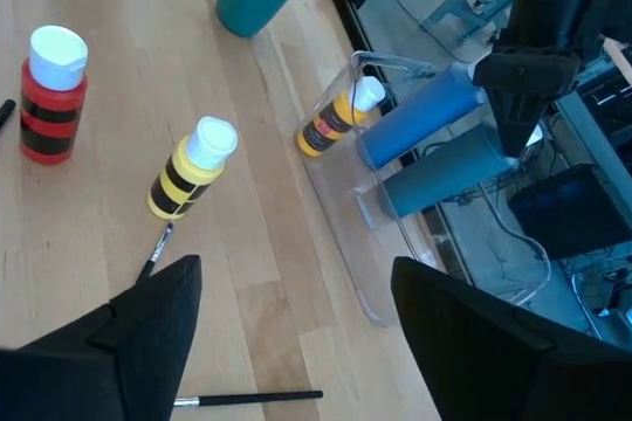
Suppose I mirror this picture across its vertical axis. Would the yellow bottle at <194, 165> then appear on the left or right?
Right.

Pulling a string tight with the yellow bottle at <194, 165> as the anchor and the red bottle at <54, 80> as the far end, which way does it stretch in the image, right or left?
Left.

